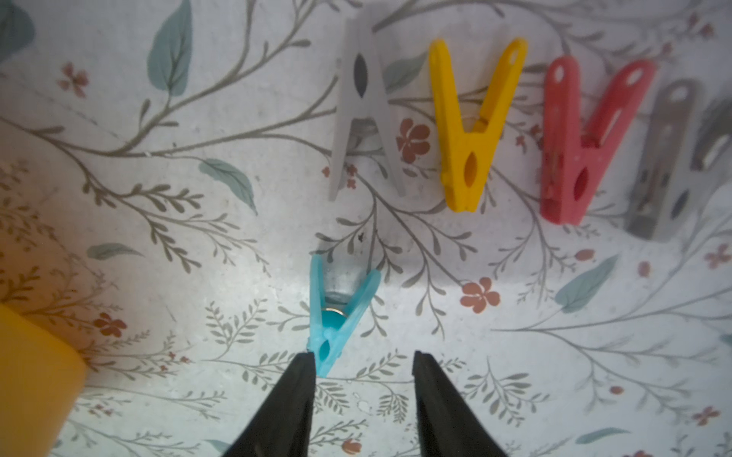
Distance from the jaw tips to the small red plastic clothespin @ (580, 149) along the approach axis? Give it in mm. 31 millimetres more.
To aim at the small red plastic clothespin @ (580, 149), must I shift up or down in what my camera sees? I'd say up.
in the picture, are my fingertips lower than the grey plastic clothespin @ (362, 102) Yes.
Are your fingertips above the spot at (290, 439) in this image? Yes.
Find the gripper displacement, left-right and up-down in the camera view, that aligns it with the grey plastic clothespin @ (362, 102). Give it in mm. Slide 1 millimetre to the left and 84 millimetres up.
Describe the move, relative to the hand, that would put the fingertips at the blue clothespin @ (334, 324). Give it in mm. Approximately 13 millimetres to the left, 1 millimetre up and 19 millimetres forward.
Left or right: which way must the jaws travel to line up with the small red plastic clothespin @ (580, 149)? My answer: right.
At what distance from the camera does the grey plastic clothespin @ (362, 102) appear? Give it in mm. I'd estimate 85 millimetres.
